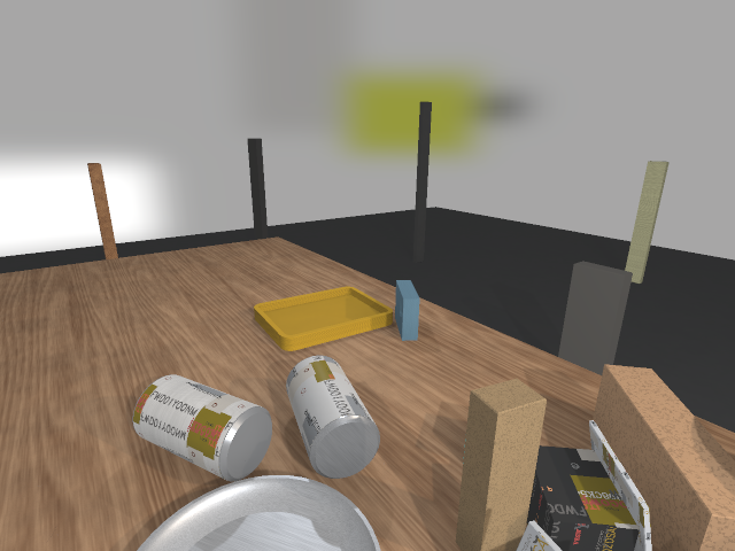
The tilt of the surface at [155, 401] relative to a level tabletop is 38°.
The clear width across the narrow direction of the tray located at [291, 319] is 5.5 inches.
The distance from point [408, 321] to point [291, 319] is 7.9 inches.
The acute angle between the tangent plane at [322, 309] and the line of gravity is 90°.
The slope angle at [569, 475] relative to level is 0°.
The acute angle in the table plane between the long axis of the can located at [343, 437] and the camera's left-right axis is 69°.
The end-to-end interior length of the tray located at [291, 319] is 7.2 inches.
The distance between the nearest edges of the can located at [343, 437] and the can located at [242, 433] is 0.9 inches.
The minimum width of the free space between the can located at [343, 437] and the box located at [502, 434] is 3.6 inches.
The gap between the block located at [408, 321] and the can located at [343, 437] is 7.0 inches.
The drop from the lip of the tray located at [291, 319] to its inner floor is 0.6 inches.
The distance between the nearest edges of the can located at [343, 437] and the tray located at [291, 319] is 5.4 inches.
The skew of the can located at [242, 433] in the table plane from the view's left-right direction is 28°.
